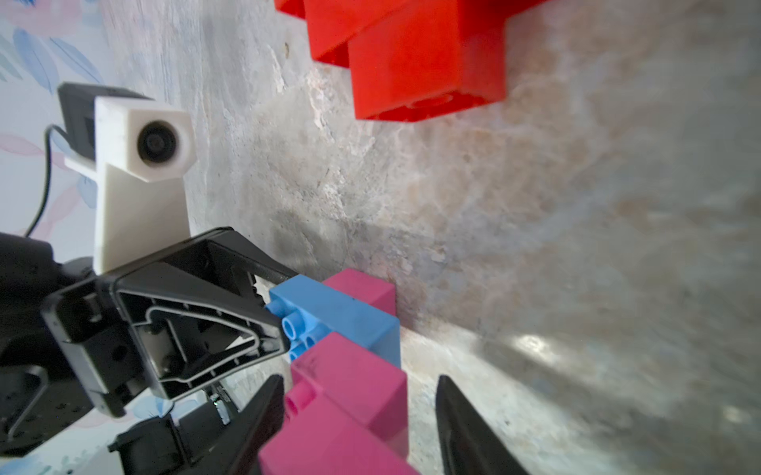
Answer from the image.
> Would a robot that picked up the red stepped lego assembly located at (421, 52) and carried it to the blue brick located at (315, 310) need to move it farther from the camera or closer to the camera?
farther
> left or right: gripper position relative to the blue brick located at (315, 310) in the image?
right
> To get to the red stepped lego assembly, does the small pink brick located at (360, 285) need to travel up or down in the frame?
up
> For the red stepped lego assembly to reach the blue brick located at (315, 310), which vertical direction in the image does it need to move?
down
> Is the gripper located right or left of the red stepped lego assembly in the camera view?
left
